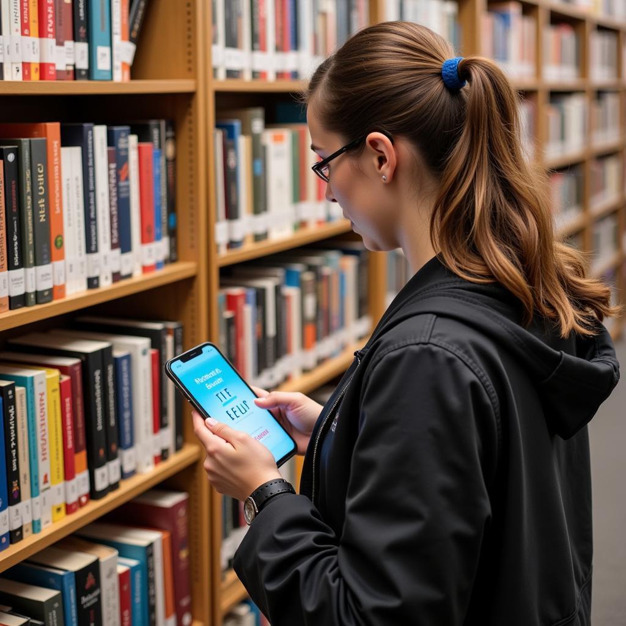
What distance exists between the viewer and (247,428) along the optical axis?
132 cm

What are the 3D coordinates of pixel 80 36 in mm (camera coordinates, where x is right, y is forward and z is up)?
(-403, 1450, 479)

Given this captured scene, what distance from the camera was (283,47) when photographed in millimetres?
2076

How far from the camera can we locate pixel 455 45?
307 cm

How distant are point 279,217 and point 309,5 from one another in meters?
0.56

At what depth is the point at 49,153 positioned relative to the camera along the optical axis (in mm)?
1376

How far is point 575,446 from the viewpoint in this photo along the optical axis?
1157mm

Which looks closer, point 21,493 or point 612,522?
point 21,493

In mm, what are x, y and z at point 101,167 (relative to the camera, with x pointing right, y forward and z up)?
(-379, 1499, 260)

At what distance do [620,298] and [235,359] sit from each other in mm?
4261

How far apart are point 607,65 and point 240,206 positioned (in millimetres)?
4275

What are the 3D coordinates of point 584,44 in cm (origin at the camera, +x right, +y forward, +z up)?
(154, 477, 153)

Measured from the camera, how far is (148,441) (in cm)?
170

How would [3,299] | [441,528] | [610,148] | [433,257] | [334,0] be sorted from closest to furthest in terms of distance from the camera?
[441,528] → [433,257] → [3,299] → [334,0] → [610,148]

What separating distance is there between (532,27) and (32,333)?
10.2 feet

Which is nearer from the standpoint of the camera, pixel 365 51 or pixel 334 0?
pixel 365 51

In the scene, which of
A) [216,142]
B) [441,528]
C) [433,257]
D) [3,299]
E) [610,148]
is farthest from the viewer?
[610,148]

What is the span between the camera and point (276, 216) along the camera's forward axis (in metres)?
2.09

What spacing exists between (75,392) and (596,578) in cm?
193

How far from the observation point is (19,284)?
1.35 metres

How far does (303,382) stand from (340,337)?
288 millimetres

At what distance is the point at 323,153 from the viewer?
1.11 metres

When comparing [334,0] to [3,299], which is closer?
[3,299]
